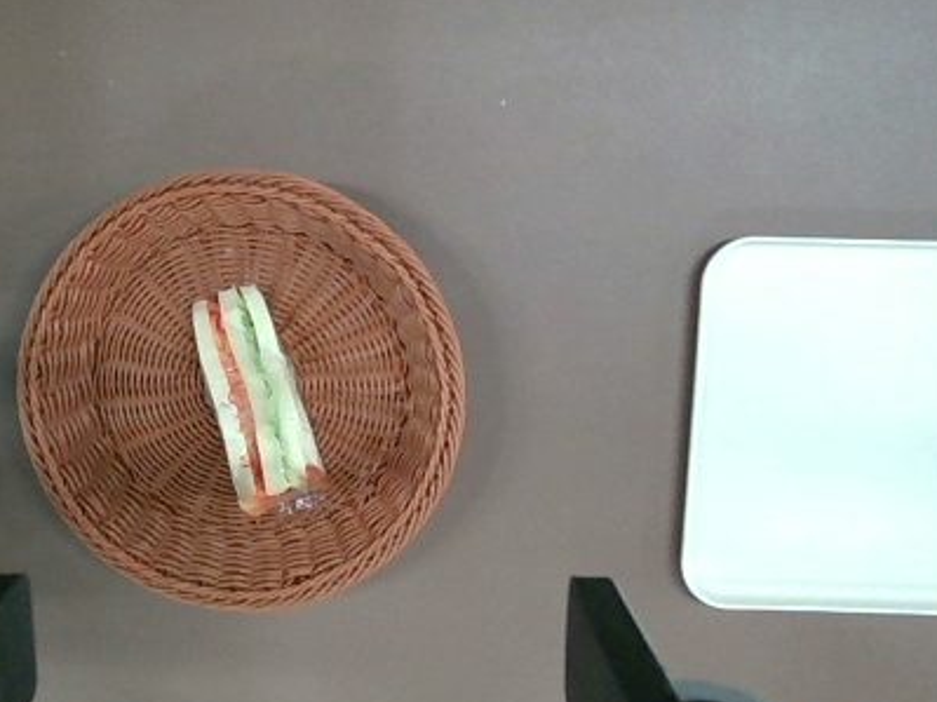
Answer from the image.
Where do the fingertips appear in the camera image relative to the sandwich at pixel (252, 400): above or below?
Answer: The fingertips appear below the sandwich at pixel (252, 400) in the camera image.
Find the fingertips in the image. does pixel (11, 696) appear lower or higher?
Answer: In the image, pixel (11, 696) appears lower than the fingertips.
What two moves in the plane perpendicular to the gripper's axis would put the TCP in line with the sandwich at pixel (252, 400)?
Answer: Shift 6 cm to the left and 7 cm down.
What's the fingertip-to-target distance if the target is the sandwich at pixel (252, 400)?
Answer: Around 39 cm to the sandwich at pixel (252, 400).
